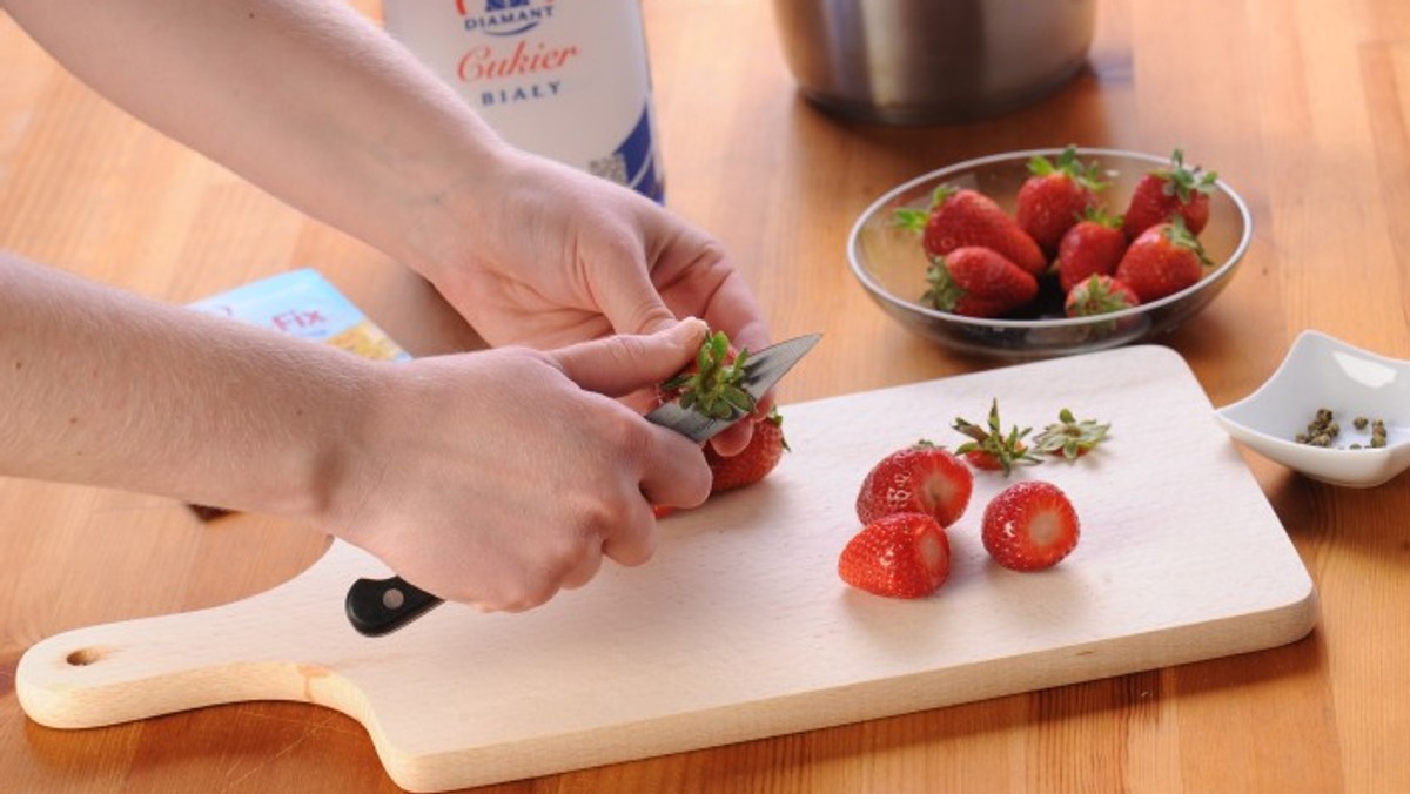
Question: depth of the paring knife at <691, 423>
A. 48 cm
B. 116 cm
C. 74 cm
Answer: B.

Question: Camera distance of the bowl of strawberries at <1051, 248>?
A. 132 cm
B. 88 cm
Answer: A.

Question: depth from camera for the red strawberry at <972, 227>
A. 592 cm
B. 131 cm
C. 278 cm
D. 1258 cm
Answer: B.

Question: Tell me how far into the scene point <529, 69> sits, measured from the camera.
A. 207 cm
B. 134 cm
C. 321 cm
D. 86 cm
Answer: B.

Question: Estimate the real-world distance between the paring knife at <691, 423> and the red strawberry at <972, 227>.
A. 9 cm
B. 30 cm
C. 14 cm
D. 20 cm
Answer: D.

Question: So how far away from us is point <121, 645> in this picture?
A. 522 cm
B. 1098 cm
C. 248 cm
D. 118 cm
Answer: D.

Question: Along the viewing direction, how far away is point <656, 234>?
A. 124 cm
B. 18 cm
C. 34 cm
D. 65 cm
Answer: A.

